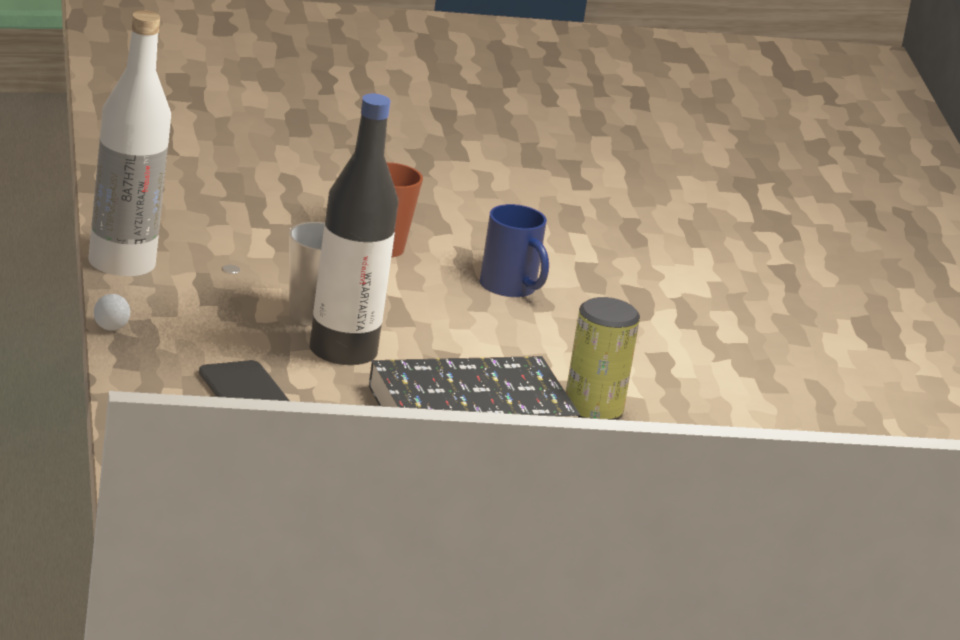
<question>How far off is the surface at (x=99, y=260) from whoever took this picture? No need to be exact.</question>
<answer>Somewhere near 4.1 meters.</answer>
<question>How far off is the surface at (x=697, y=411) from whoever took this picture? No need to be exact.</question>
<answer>Somewhere near 4.0 meters.</answer>
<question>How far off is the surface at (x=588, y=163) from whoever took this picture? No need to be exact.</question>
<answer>Somewhere near 4.5 meters.</answer>
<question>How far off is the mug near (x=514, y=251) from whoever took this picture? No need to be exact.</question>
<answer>Somewhere near 4.2 meters.</answer>
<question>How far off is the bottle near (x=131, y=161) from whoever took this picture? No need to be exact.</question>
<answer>Somewhere near 4.0 meters.</answer>
